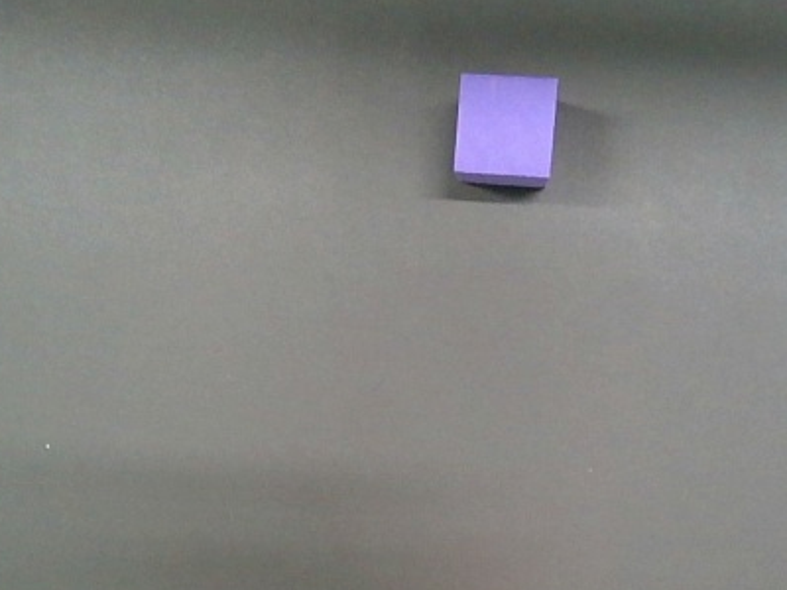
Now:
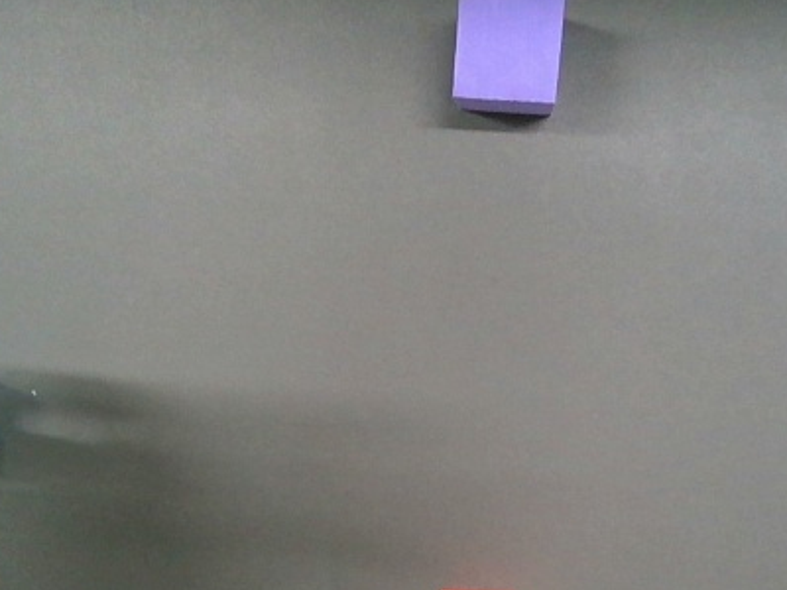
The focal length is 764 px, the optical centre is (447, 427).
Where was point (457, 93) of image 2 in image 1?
[458, 167]
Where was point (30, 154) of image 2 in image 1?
[54, 221]
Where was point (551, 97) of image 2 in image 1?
[546, 171]
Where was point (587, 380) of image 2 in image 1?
[582, 436]
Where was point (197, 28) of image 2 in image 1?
[216, 107]
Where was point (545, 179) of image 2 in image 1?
[541, 247]
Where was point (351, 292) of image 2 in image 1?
[355, 351]
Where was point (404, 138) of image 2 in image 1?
[407, 208]
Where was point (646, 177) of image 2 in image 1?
[635, 245]
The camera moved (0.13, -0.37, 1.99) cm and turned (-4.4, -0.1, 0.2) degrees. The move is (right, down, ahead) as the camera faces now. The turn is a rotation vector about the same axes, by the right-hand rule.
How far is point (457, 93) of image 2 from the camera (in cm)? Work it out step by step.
In image 1: (458, 167)
Lens distortion: small
Corrected for the turn = (458, 167) rotated by (4.4, 0.1, -0.2) degrees = (459, 100)
Shift in y = 100 − 93 = 7 px, too small to triangulate
Depth by eye ≈ 44.4 cm
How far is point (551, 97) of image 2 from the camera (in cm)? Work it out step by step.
In image 1: (546, 171)
Lens distortion: small
Corrected for the turn = (546, 171) rotated by (4.4, 0.1, -0.2) degrees = (549, 103)
Shift in y = 103 − 97 = 6 px, too small to triangulate
Depth by eye ≈ 44.2 cm
